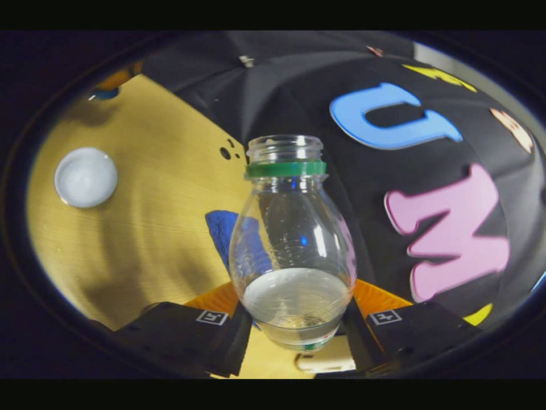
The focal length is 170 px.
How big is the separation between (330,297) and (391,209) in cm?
32.9

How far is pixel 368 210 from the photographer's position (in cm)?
33.9

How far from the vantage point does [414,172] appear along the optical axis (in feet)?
0.895

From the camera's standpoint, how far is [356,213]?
1.164 ft

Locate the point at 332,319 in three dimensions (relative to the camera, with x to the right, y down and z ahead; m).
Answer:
(0.032, 0.076, 0.074)

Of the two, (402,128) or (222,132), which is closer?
(402,128)

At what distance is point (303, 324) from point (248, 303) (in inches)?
1.31

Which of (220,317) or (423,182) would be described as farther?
(423,182)

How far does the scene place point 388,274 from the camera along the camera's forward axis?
1.000 feet

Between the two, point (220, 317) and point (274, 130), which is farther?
point (274, 130)

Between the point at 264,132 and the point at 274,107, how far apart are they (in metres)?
0.101

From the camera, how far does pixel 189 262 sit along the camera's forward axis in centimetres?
20.7

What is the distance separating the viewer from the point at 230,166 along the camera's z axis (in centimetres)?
44.0

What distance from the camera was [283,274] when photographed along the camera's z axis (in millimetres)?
73

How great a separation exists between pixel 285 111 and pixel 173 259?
0.484m

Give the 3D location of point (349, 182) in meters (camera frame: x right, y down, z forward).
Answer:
(0.172, -0.061, 0.364)

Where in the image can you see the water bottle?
(293, 245)

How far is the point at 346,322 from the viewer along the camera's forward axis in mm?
76
